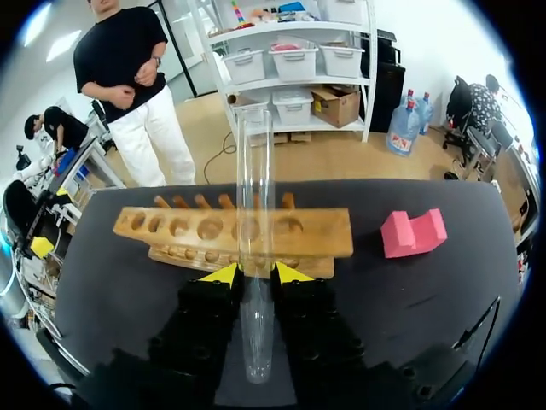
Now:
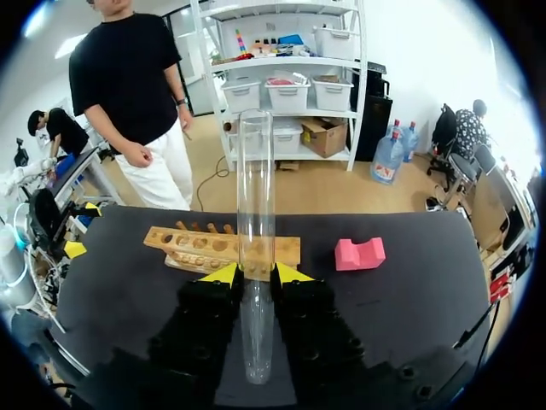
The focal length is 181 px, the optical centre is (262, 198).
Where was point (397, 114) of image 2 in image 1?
[410, 84]
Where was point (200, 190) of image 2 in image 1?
[206, 169]
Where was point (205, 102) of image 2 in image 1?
[207, 83]
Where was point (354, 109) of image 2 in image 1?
[366, 76]
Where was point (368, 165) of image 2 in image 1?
[384, 136]
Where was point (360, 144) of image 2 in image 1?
[374, 114]
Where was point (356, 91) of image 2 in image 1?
[367, 57]
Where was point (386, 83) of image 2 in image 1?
[396, 50]
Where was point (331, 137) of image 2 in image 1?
[344, 105]
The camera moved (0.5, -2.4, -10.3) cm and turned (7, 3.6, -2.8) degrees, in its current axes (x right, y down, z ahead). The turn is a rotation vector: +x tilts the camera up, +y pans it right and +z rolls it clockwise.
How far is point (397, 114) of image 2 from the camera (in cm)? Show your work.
Match in image 1: (410, 84)
Lens distortion: too large to triangulate
Depth ≈ 140.4 cm
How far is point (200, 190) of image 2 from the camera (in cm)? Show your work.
Match in image 1: (206, 169)
Lens distortion: small
Corrected for the turn = (206, 169) rotated by (-7, -3.6, 2.8) degrees = (195, 188)
Shift in x = 195 - 200 = -5 px, too small to triangulate
Depth ≈ 164.3 cm
